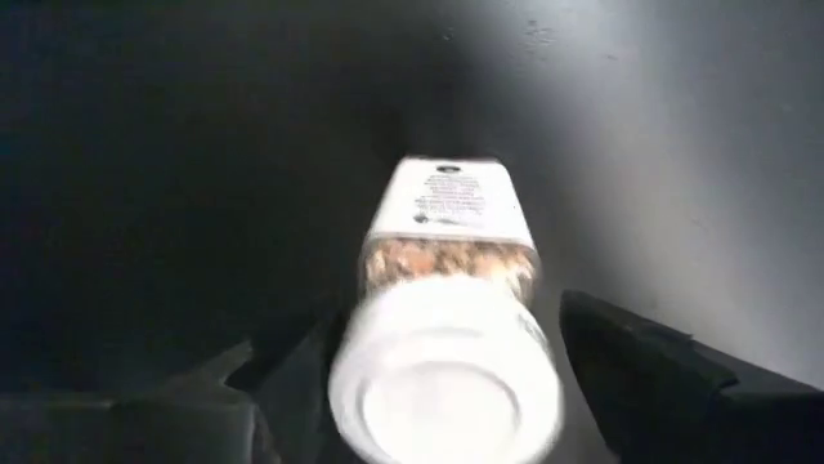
**Question:** What's the horizontal offset of the white cap at x=443, y=386 from the tool tip in this view? I need it in centimetres. Answer in JSON. Use signs: + is right.
**Answer:** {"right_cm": -0.6}

